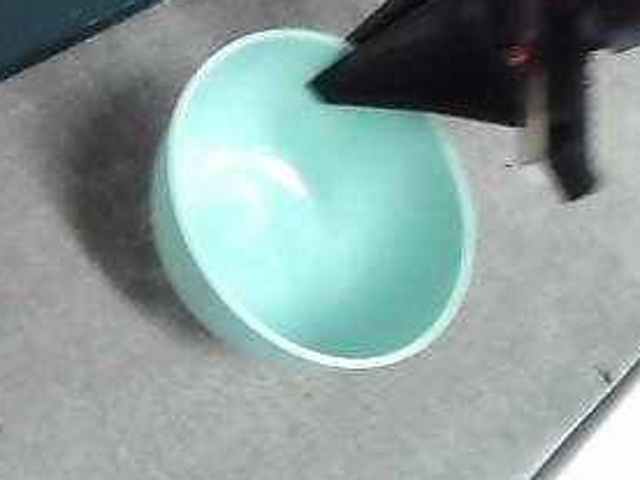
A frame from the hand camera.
Of the spot at x=578, y=390 and the spot at x=133, y=205, which is a longer way from the camera?
Answer:
the spot at x=578, y=390
Find the distance between the spot at x=10, y=179 and the camera. No need to be exact.
Answer:
388mm
Estimate the true distance between the spot at x=409, y=33 and the spot at x=578, y=390. No need to be exact.
Answer:
191mm
How far away does the spot at x=409, y=33 sit from the point where this was shot? No need to be exact.
Answer:
378mm
The spot at x=73, y=464 is how far from the camera? No need to be exact.
Answer:
354mm
I'd like to know which is nearer the camera: the spot at x=235, y=158 or the spot at x=534, y=89.
Answer:
the spot at x=534, y=89
